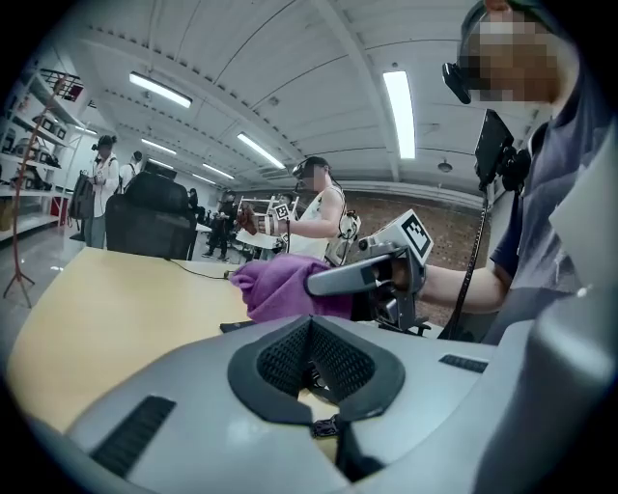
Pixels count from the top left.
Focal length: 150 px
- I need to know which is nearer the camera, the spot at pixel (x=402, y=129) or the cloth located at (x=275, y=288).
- the cloth located at (x=275, y=288)
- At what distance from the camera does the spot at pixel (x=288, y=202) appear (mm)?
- 2340 mm
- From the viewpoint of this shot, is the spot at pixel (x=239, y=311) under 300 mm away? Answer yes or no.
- no
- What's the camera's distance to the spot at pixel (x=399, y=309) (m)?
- 0.161 m
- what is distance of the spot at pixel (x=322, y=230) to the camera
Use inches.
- 27.8 in
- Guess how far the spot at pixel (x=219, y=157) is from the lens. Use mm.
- 3764 mm
